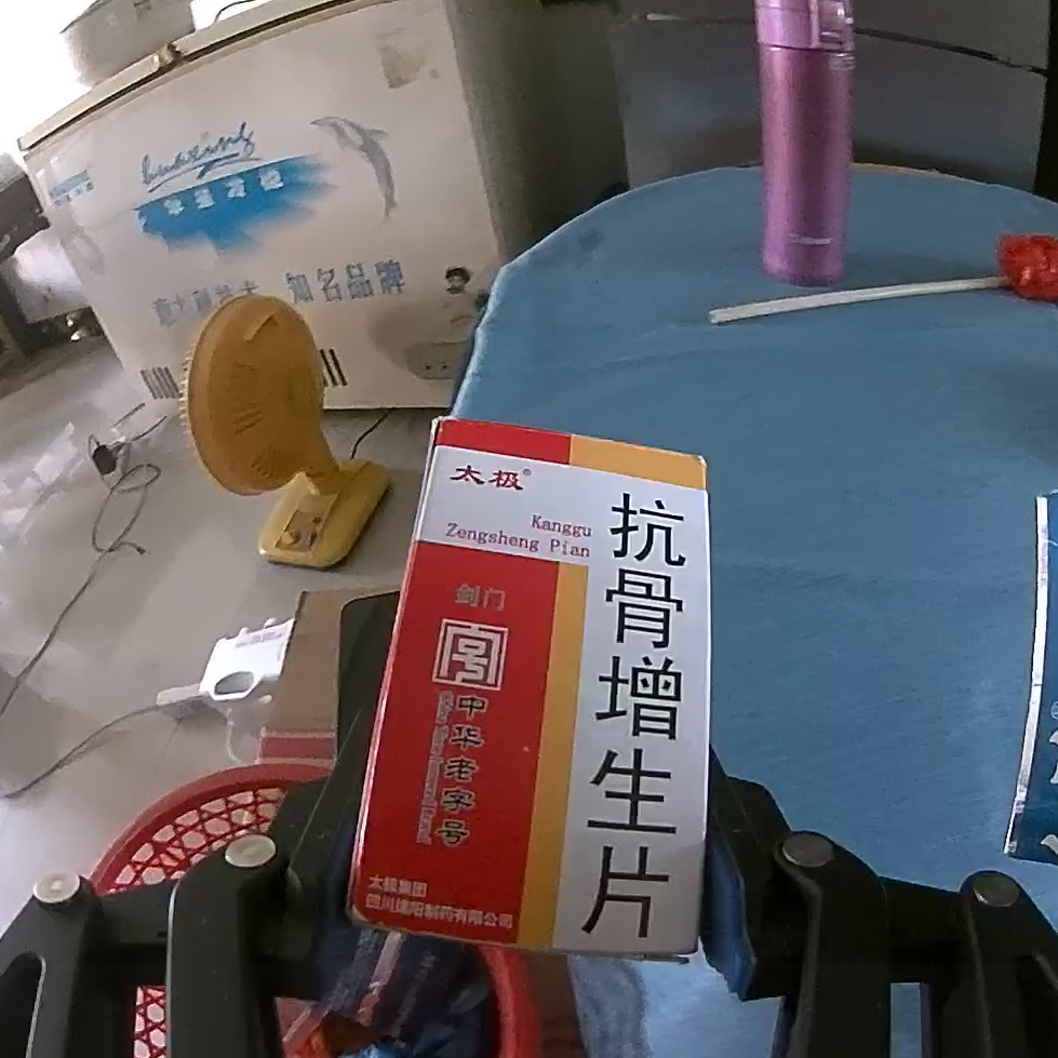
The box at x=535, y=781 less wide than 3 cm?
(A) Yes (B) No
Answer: B
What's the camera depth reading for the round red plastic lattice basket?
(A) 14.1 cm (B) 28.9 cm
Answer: B
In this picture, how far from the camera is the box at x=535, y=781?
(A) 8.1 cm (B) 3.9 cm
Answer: A
